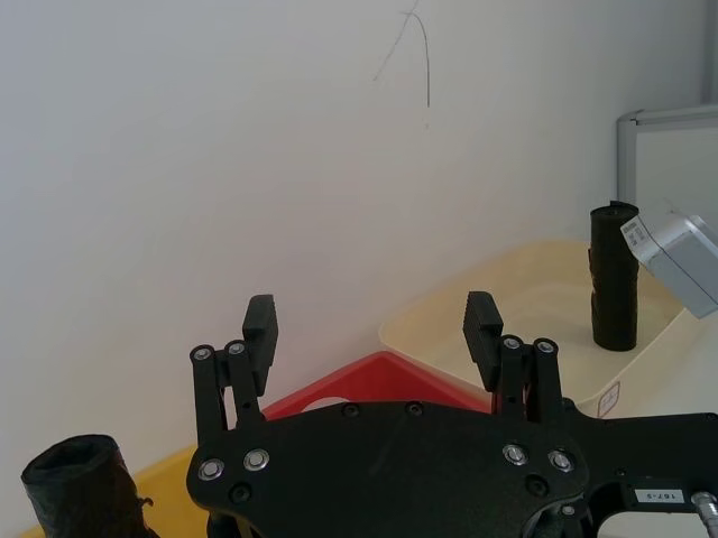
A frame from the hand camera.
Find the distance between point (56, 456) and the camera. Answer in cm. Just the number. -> 25.9
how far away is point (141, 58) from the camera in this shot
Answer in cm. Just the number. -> 32.2
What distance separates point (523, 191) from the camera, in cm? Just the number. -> 64.9
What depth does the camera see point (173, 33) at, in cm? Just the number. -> 33.0
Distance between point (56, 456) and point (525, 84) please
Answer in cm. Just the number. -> 64.9
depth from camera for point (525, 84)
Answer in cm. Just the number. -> 60.4
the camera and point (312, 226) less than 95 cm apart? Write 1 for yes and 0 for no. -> 1
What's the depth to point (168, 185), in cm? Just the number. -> 35.2
